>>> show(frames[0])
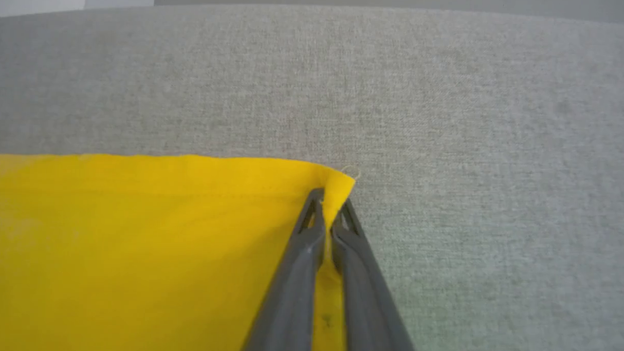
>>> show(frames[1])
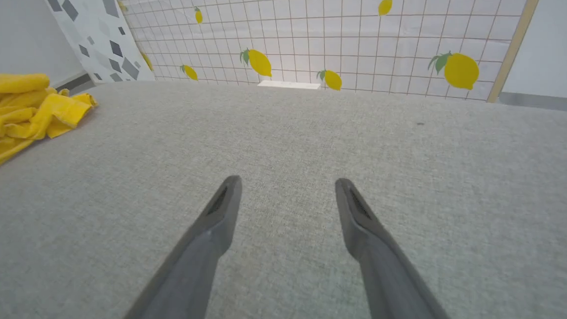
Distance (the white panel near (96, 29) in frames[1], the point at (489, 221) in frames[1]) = 148 centimeters
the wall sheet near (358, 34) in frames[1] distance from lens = 67 centimeters
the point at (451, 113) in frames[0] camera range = 12 centimeters
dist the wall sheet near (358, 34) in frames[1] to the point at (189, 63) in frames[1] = 67 centimeters
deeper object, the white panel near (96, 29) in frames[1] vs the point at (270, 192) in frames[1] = the white panel near (96, 29) in frames[1]
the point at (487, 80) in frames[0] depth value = 12 centimeters
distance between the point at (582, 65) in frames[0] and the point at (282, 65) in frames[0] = 16 centimeters
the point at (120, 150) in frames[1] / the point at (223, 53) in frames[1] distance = 78 centimeters
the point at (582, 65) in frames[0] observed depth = 12 centimeters
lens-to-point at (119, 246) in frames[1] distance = 13 centimeters
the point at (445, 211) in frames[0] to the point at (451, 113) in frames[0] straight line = 5 centimeters
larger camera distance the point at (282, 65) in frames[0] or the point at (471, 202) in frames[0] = the point at (282, 65) in frames[0]
